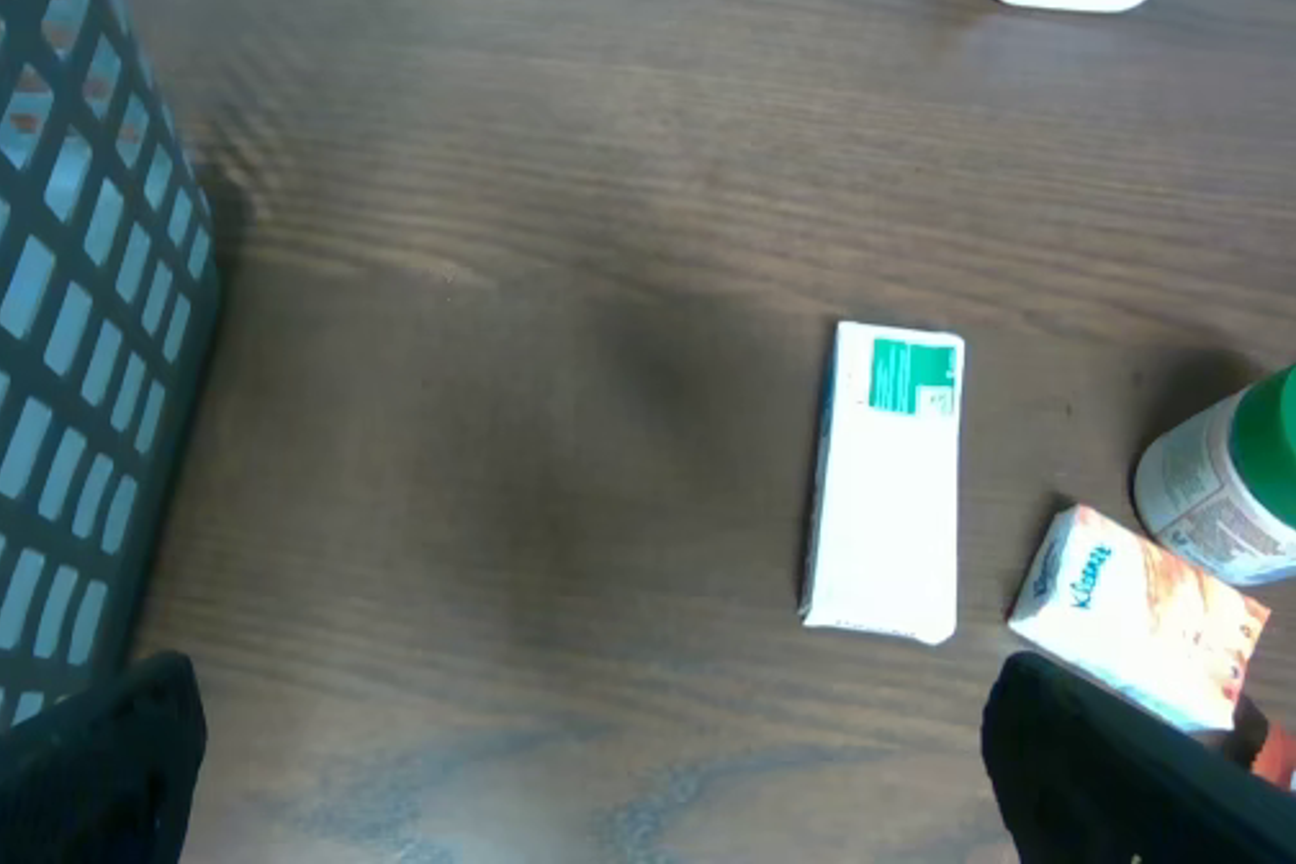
grip width for the white box located at x=880, y=577: 5 cm
range to the white box located at x=880, y=577: 30 cm
